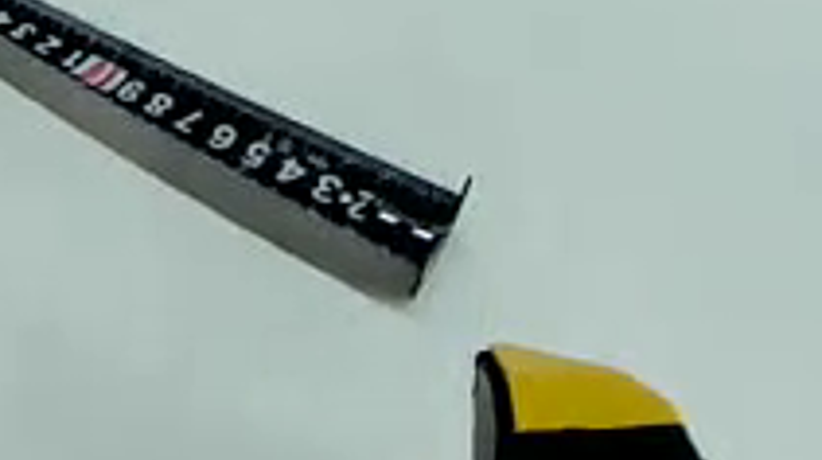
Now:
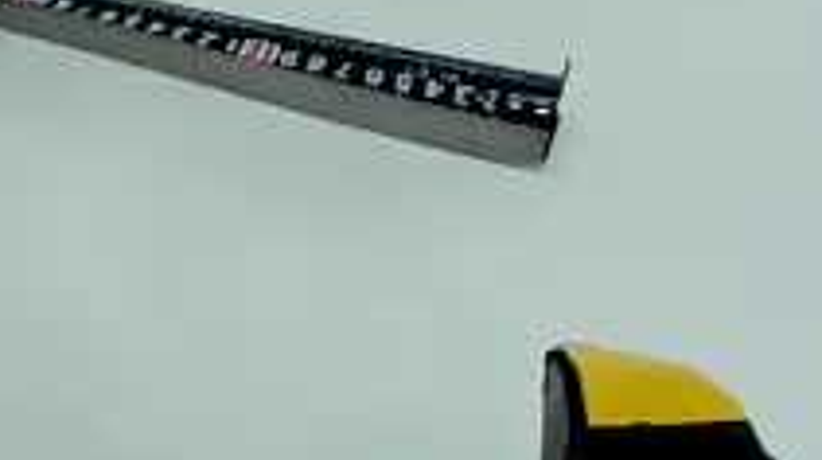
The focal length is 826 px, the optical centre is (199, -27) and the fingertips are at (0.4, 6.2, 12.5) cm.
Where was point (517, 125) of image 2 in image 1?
[382, 246]
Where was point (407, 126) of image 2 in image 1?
[248, 211]
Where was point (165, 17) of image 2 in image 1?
[14, 7]
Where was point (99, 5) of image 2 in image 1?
out of view
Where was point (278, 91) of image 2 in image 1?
[109, 130]
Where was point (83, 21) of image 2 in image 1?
out of view
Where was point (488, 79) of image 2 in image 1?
[365, 175]
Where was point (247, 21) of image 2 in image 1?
[98, 31]
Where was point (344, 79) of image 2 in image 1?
[184, 134]
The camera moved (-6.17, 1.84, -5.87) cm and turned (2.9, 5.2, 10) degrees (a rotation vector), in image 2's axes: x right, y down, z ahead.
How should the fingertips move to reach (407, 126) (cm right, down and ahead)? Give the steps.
Match in image 1: (248, 211)
Lens distortion: small
Without the rotation = (248, 211) rotated by (-2.9, -5.2, -10) degrees = (218, 250)
Shift in x = 218 − 407 = -189 px
Pixels from centre = 218 − 199 = 19 px
Depth = (focal length × move right − pixels from centre × move ahead) ÷ shift = (826 × (-6.17) − 19 × (-5.87)) ÷ (-189) = (-5096.42 − (-111.53)) ÷ (-189) = -4984.89 ÷ (-189) = 26.4 cm
Right of the camera ≈ 6.9 cm
Down from the camera ≈ 5.1 cm
Offset = (right, down, depth) − fingertips = (6.9, 5.1, 26.4) − (0.4, 6.2, 12.5) = (6.5, -1.1, 13.9) cm
Is that point where the fingertips would close? no
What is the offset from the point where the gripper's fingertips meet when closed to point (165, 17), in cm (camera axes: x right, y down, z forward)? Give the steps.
Match in image 1: (14, 7)
Lens distortion: small
Without the rotation = (14, 7) rotated by (-2.9, -5.2, -10) degrees = (-54, 89)
Shift in x = -54 − 165 = -219 px
Pixels from centre = -54 − 199 = -253 px
Depth = (focal length × move right − pixels from centre × move ahead) ÷ shift = (826 × (-6.17) − (-253) × (-5.87)) ÷ (-219) = (-5096.42 − 1485.11) ÷ (-219) = -6581.53 ÷ (-219) = 30.1 cm
Right of the camera = (x − centre x) × depth ÷ focal length = (165 − 199) × 30.1 ÷ 826 = -1.2 cm
Down from the camera = (y − centre y) × depth ÷ focal length = (17 − (-27)) × 30.1 ÷ 826 = 1.6 cm
Offset = (right, down, depth) − fingertips = (-1.2, 1.6, 30.1) − (0.4, 6.2, 12.5) = (-1.6, -4.6, 17.6) cm
Is that point where the fingertips would close? no
